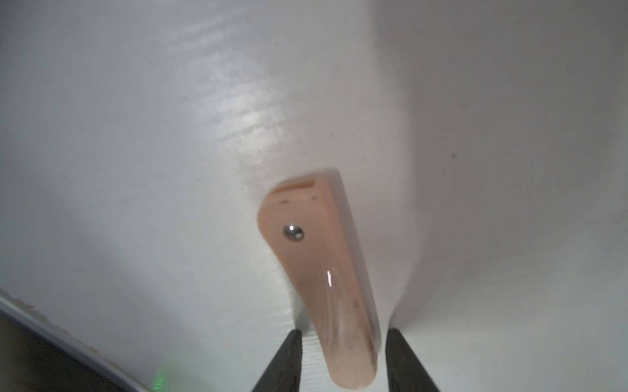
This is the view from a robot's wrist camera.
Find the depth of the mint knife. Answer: I can't find the mint knife in this picture.
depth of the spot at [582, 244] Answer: 7.2 cm or so.
